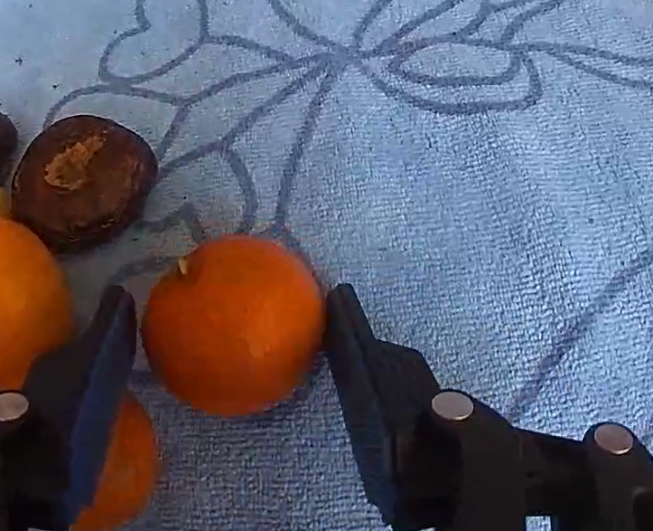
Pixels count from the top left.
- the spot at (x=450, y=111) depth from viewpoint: 15.3 cm
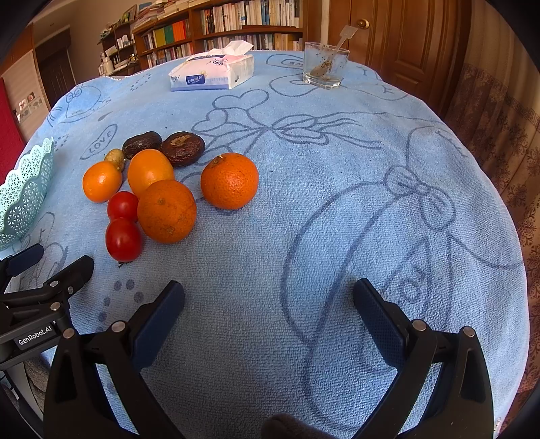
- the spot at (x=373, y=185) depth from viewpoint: 15.1 cm
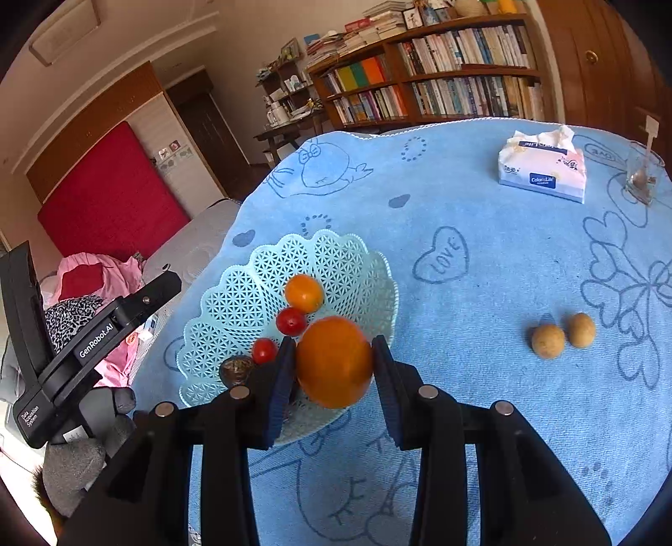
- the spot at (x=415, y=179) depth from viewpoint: 36.4 cm
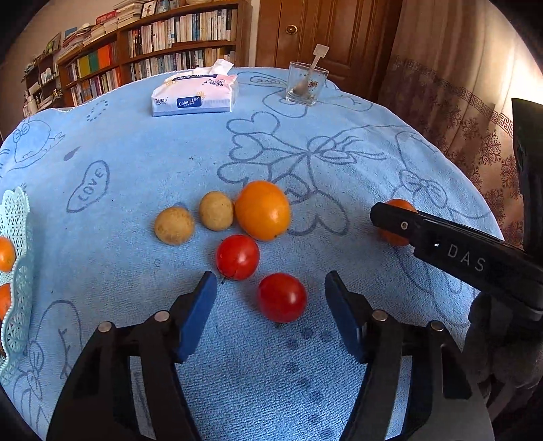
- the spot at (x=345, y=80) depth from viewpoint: 105.4 cm
